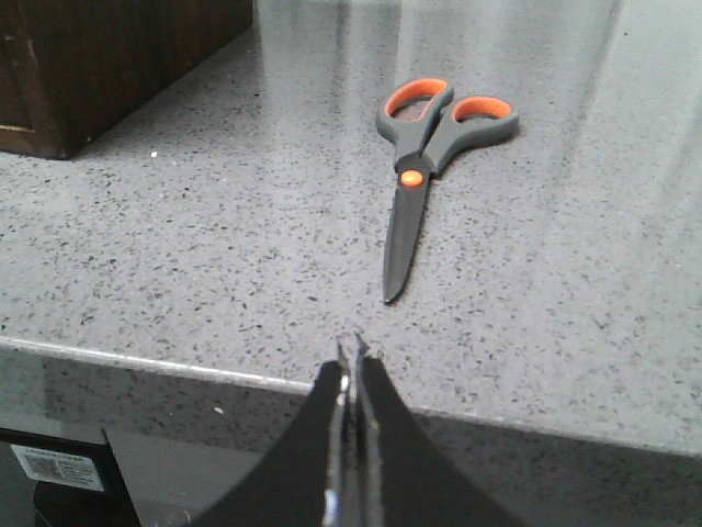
Operator: Depth difference? the spot at <320, 136> vs. the spot at <513, 320>. Measure in mm.
Robot: 110 mm
Operator: Depth difference? the scissors seen at <416, 165> vs. the spot at <467, 347>. Measure in mm.
Robot: 86 mm
Operator: Depth difference? the spot at <389, 27> vs. the spot at <111, 178>. Measure in mm.
Robot: 223 mm
Operator: Depth difference? the spot at <328, 228> vs. the spot at <456, 410>. Measure in mm.
Robot: 72 mm
Operator: Measure how far the scissors seen at <416, 165> and the spot at <320, 136> are from each other. Measure in mm.
Robot: 65 mm
